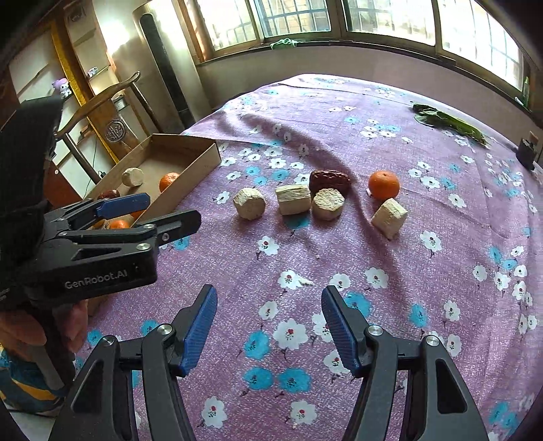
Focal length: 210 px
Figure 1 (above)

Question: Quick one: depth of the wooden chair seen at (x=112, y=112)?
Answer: Roughly 558 mm.

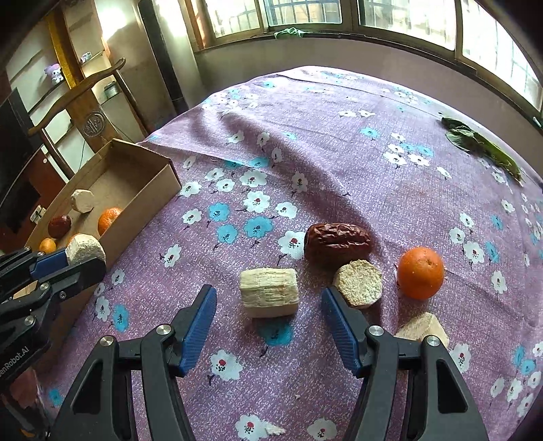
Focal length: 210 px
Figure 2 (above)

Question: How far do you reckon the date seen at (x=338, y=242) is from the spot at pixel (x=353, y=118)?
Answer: Roughly 224 mm.

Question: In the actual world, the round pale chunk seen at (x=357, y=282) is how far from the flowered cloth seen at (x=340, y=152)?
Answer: Roughly 149 mm.

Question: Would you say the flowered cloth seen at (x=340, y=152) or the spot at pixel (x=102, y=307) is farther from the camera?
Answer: The flowered cloth seen at (x=340, y=152).

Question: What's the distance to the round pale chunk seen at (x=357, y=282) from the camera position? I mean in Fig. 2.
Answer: Roughly 110 mm.

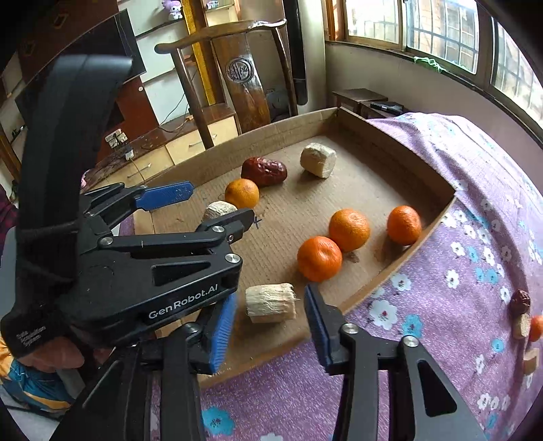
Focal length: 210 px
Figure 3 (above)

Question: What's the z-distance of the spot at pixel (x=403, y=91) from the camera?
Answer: Roughly 945 mm.

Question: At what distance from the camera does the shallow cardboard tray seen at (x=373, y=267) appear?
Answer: Roughly 164 mm.

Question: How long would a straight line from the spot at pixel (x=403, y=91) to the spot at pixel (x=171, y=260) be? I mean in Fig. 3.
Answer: Roughly 1629 mm.

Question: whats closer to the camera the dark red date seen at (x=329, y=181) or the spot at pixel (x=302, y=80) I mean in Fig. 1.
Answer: The dark red date seen at (x=329, y=181).

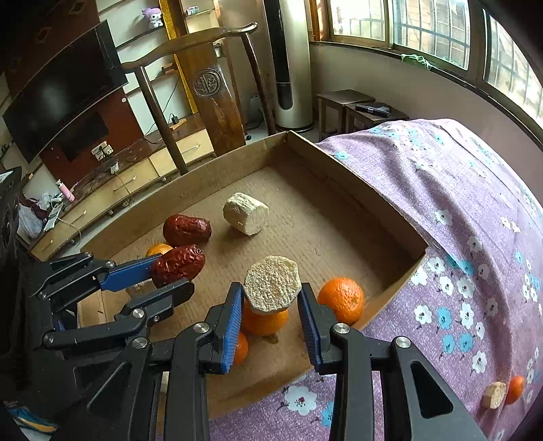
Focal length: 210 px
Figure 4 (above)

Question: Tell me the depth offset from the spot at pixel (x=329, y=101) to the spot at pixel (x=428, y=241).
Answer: Roughly -959 mm.

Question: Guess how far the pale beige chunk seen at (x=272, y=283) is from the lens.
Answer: Roughly 110 mm.

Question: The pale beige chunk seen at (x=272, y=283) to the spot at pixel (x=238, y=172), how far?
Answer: Roughly 166 mm.

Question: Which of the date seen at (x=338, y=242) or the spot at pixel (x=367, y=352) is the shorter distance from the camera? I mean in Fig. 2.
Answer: The spot at pixel (x=367, y=352).

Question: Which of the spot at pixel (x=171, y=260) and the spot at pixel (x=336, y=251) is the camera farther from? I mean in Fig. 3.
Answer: The spot at pixel (x=336, y=251).

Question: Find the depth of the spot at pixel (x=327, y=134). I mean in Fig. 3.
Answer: Roughly 271 mm.

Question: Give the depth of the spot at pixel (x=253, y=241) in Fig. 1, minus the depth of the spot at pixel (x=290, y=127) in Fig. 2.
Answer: -48 mm.

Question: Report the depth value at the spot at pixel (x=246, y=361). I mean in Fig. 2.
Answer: Roughly 107 mm.

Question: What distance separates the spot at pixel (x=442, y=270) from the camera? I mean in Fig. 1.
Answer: Roughly 136 mm.

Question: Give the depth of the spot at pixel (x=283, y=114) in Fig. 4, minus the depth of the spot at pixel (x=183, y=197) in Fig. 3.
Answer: 1448 mm.

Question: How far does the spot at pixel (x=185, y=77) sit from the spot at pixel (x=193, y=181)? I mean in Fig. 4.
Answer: Roughly 520 mm.

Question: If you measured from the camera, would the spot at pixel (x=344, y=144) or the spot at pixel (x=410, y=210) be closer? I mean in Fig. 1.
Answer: The spot at pixel (x=410, y=210).

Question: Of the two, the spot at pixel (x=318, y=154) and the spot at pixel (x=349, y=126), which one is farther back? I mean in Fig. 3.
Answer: The spot at pixel (x=349, y=126).

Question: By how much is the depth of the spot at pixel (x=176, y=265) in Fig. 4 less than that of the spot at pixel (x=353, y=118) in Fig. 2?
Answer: 112 mm.

